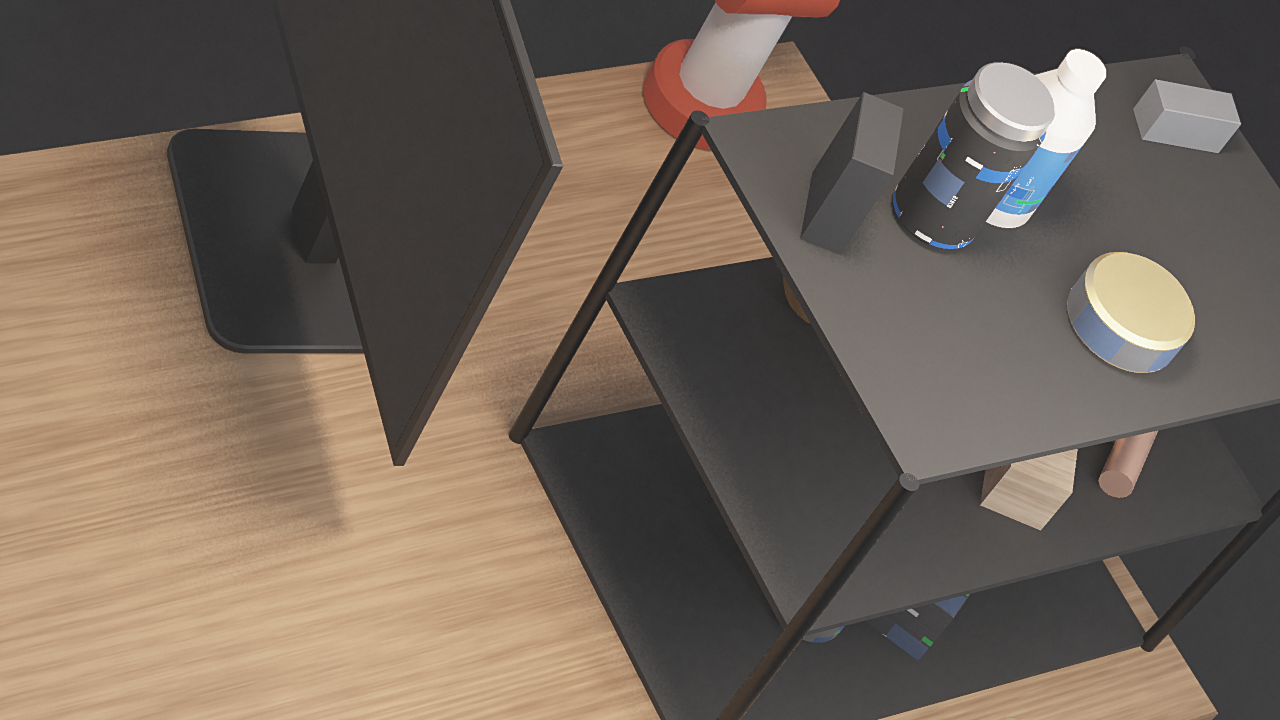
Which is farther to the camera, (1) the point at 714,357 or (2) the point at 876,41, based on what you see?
(2) the point at 876,41

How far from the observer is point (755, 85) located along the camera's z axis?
101.43 inches

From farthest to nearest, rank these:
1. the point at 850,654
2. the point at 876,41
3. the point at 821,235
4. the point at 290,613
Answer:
the point at 876,41
the point at 850,654
the point at 290,613
the point at 821,235

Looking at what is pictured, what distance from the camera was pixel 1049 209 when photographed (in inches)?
81.77

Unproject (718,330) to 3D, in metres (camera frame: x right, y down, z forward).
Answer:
(0.058, -0.022, 2.152)

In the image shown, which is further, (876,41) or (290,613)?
(876,41)

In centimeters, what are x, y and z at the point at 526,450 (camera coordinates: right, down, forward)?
(-8.9, 7.1, 227.1)

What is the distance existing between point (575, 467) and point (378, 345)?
0.225 meters

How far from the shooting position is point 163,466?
2.139 meters

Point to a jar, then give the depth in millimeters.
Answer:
(974, 155), 1935 millimeters

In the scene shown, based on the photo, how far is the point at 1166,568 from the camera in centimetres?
341.3

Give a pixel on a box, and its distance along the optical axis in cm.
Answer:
(852, 173), 191.2 cm

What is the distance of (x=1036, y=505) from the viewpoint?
213.1 cm

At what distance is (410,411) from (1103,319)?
49.2cm

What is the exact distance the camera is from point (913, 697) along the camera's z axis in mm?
2259

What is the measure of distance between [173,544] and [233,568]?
0.047 m

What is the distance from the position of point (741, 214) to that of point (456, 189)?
0.571m

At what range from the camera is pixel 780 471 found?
2.091 meters

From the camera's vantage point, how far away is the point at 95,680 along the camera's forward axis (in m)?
2.010
